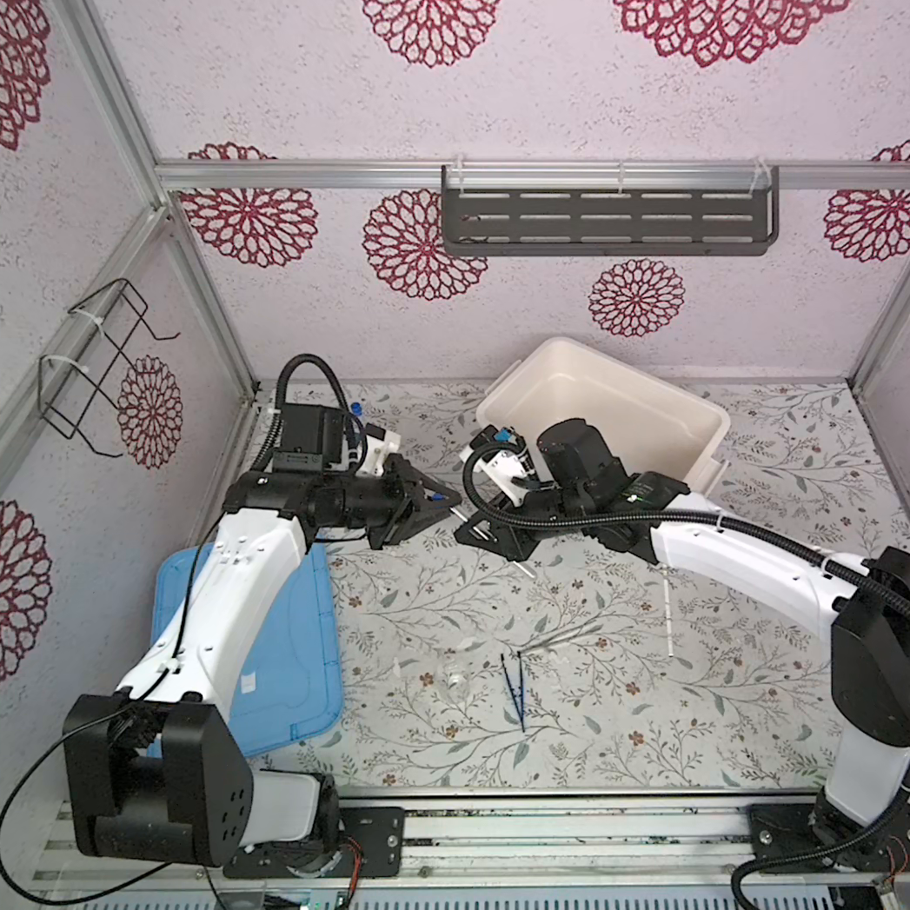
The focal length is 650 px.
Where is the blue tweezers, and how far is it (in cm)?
(517, 690), 86.8 cm
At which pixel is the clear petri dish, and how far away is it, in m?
(455, 681), 0.878 m
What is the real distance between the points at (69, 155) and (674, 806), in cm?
109.0
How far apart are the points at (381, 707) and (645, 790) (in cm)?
35.4
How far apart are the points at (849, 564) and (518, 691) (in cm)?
50.8
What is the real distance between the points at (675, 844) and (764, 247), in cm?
80.7
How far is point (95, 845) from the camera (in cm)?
42.7
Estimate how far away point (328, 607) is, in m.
0.954
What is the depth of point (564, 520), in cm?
70.2
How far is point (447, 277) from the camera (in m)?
1.109
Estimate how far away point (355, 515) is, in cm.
68.2
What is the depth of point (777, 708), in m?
0.859
